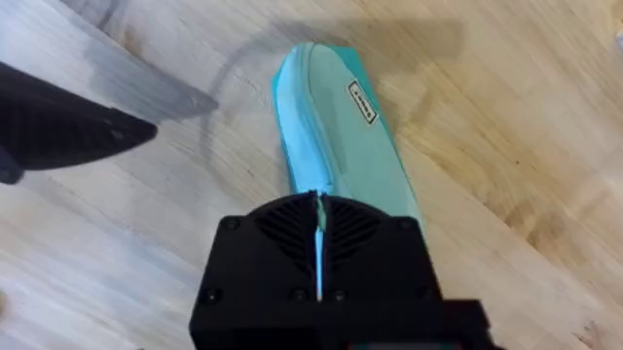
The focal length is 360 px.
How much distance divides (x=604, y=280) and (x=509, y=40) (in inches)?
11.24

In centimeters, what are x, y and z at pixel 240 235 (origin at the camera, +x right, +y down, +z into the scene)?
(-2.9, 2.6, 13.8)

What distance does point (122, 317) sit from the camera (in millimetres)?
368

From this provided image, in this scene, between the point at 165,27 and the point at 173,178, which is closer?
the point at 165,27

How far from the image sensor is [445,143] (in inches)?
12.92

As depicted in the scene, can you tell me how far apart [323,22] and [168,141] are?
0.17m

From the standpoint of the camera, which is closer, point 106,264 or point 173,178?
point 173,178

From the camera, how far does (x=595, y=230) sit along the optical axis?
36.5 cm

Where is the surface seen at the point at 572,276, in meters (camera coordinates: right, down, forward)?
(0.275, 0.115, 0.381)

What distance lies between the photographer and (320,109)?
234mm

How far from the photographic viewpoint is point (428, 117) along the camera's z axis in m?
0.32

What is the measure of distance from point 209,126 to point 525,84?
0.924ft

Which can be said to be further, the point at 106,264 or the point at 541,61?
the point at 106,264

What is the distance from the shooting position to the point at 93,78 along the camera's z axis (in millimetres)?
296

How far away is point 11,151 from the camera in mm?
161

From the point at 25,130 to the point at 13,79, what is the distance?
23 mm

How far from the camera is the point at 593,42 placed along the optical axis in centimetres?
30.8

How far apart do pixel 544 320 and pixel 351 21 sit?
0.38 meters

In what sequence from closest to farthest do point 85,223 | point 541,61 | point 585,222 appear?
point 541,61
point 85,223
point 585,222

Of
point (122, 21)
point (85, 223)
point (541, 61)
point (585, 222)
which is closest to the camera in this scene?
point (122, 21)

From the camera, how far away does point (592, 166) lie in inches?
13.53

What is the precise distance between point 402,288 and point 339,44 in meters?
0.23

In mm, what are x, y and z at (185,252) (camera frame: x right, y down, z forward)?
(-128, 81, 348)
